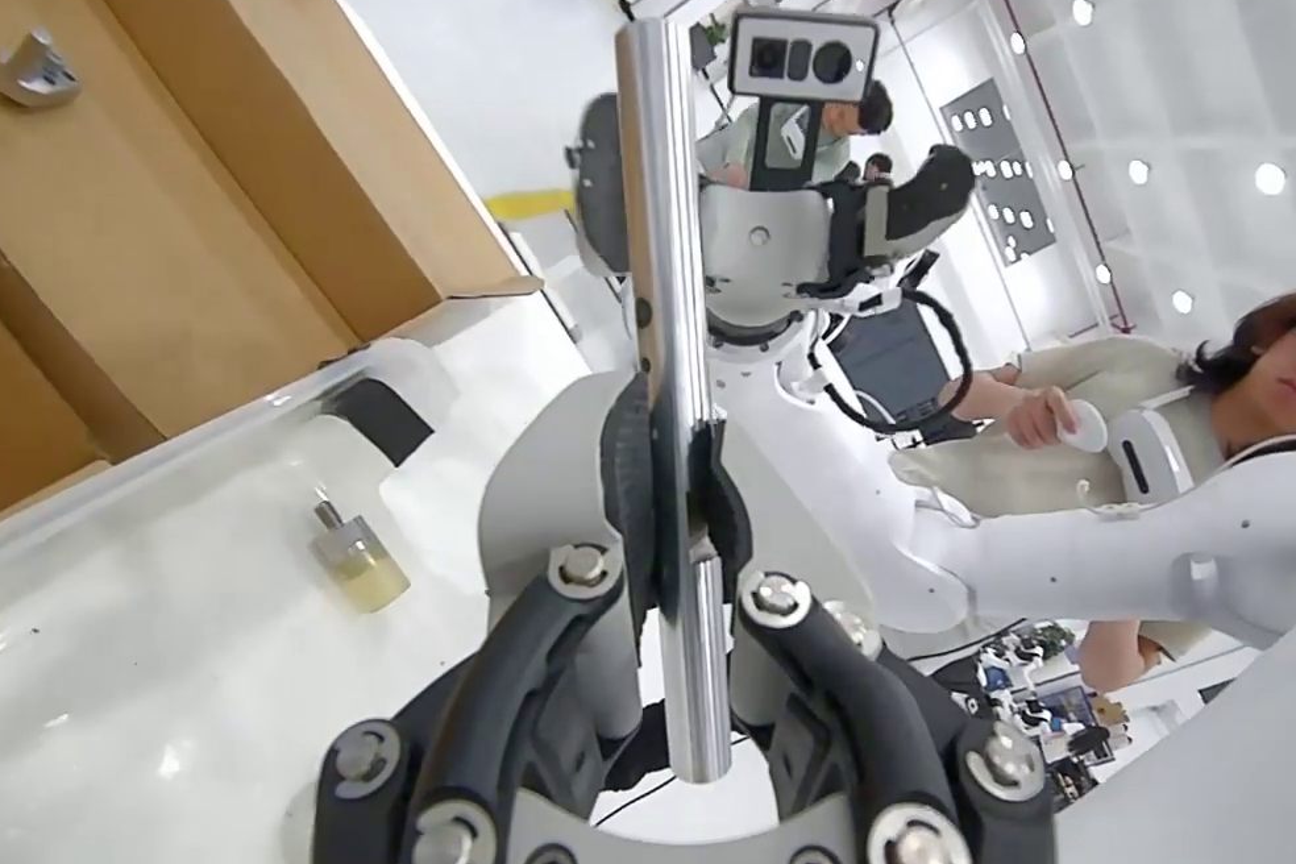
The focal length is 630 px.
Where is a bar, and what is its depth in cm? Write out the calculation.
Location: (669, 285)
Edges: (650, 20), (701, 782)
Size in pixels = sqrt((701 - 650)^2 + (782 - 20)^2) = 764 px
Physical size ≈ 15.3 cm
Depth = focal length * physical size / size in pixels = 630 * 15.3 / 764 = 12.6 cm
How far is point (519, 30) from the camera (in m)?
3.36
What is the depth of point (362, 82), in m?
0.52
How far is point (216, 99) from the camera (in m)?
0.35
